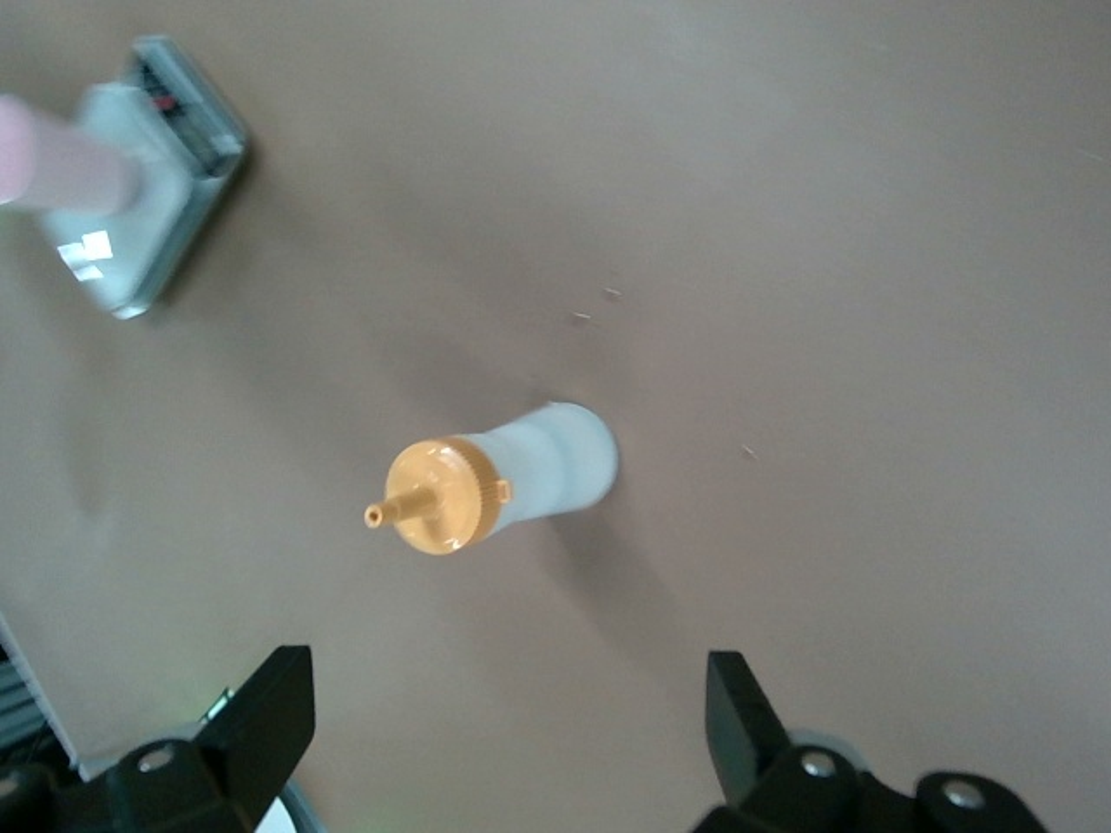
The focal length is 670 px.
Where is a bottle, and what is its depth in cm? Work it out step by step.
Pixel: (460, 486)
Opposite edges: (474, 434), (505, 525)
Apparent span = √((505 - 474)² + (525 - 434)²) = 96 px
Actual span ≈ 4.6 cm
Depth = focal length · actual span / apparent span = 670 · 4.6 / 96 = 32.1 cm
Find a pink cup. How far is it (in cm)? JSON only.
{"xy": [56, 165], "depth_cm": 49.3}
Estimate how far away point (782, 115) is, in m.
0.378
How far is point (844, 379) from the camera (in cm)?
37.5
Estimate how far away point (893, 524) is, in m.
0.370
